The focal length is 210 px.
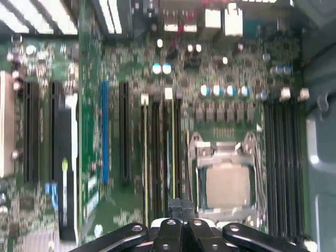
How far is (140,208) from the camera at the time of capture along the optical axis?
0.636 feet

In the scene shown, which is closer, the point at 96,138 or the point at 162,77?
the point at 96,138

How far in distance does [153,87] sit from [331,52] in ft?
0.543

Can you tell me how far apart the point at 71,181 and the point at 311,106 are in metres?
0.232

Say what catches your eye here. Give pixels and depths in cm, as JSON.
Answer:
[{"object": "processor socket", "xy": [228, 184], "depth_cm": 19.8}]

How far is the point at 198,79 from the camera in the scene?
20.5 cm

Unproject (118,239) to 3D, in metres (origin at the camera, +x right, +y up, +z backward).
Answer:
(-0.022, -0.050, -0.094)

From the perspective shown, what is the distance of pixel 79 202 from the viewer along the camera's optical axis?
12.2 centimetres

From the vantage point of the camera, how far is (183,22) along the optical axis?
0.626 feet

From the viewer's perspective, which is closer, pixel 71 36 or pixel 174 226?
pixel 174 226

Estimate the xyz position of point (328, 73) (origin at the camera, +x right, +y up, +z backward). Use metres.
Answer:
(0.151, 0.052, -0.192)

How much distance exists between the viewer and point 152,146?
19.5 centimetres

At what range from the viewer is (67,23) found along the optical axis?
0.173 meters

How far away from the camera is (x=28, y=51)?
0.614 feet

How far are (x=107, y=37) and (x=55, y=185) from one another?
0.139m

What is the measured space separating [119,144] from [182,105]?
0.071 meters

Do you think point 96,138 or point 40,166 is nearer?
point 96,138

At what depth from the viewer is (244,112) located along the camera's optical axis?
0.683 ft
